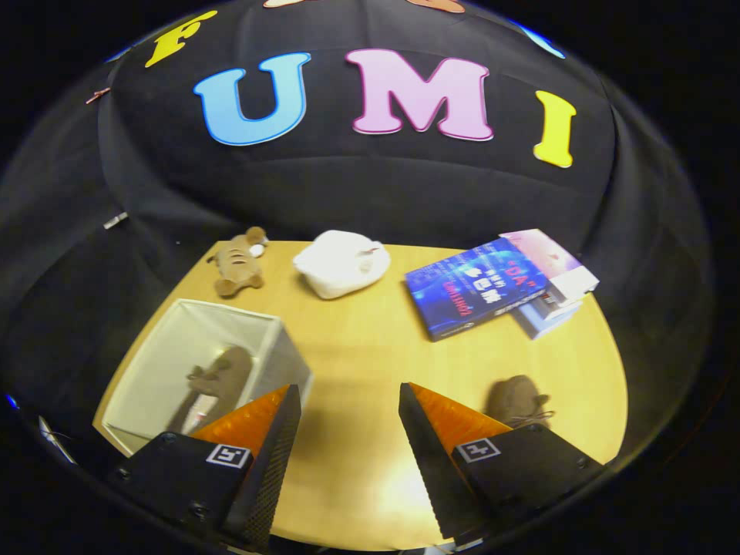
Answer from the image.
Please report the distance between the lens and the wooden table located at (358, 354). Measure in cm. Roughly 41.8 centimeters from the viewpoint.
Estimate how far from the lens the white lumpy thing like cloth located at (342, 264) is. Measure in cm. About 46.9 centimeters.
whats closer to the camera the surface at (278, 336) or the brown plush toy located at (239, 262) The surface at (278, 336).
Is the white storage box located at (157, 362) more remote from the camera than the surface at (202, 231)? No
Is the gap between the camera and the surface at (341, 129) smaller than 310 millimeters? No
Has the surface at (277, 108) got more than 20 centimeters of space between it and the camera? Yes
